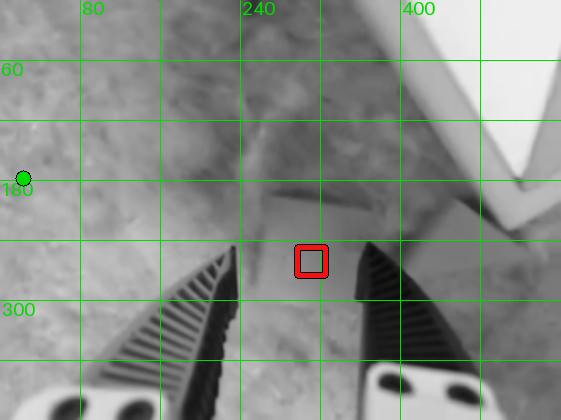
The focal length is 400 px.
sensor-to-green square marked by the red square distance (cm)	13
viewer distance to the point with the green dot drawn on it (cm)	14
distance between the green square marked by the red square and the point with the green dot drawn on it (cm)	11
